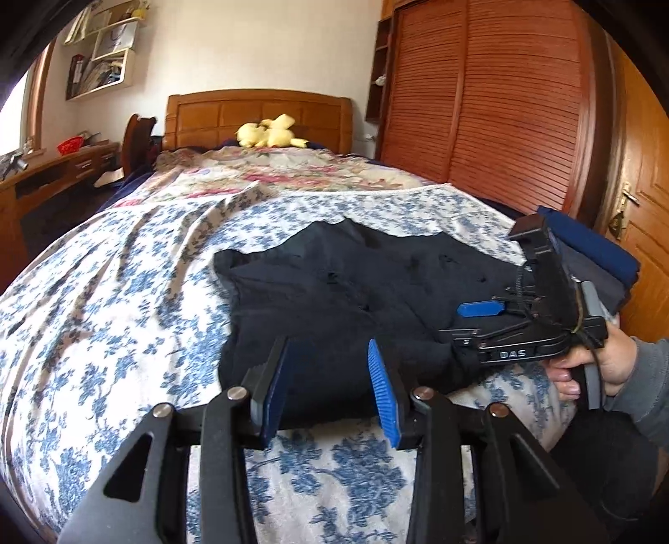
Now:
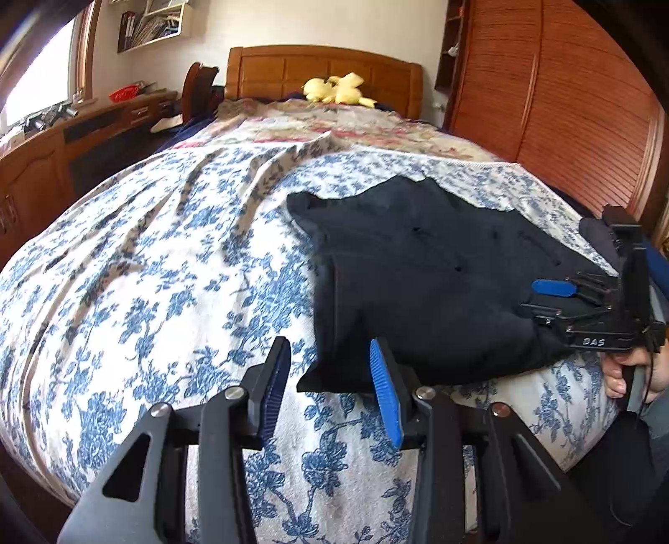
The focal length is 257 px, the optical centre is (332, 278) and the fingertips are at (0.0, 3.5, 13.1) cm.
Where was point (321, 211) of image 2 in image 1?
[242, 268]
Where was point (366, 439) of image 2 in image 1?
[286, 474]
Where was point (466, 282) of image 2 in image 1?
[374, 320]
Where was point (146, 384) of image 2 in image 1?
[104, 439]
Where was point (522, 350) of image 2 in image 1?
[437, 375]
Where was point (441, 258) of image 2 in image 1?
[350, 300]
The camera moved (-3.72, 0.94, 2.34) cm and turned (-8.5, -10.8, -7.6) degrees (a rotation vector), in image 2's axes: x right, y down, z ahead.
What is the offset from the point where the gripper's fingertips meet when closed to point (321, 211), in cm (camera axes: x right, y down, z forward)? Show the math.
Same point in image 1: (242, 268)
Lens distortion: too large to triangulate
Depth ≈ 32.3 cm
Right of the camera ≈ -1.4 cm
Down from the camera ≈ -8.6 cm
From the fingertips = (right, down, depth) - fingertips = (-1.4, -8.6, 32.3) - (0.0, 3.5, 13.1) = (-1.4, -12.1, 19.2) cm
Is that point where the fingertips would close? no
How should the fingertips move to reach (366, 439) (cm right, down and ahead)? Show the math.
Same point in image 1: (286, 474)
Lens distortion: too large to triangulate
Depth ≈ 12.3 cm
Right of the camera ≈ 1.9 cm
Down from the camera ≈ 9.0 cm
From the fingertips = (right, down, depth) - fingertips = (1.9, 9.0, 12.3) - (0.0, 3.5, 13.1) = (1.9, 5.5, -0.8) cm
Is that point where the fingertips would close? no
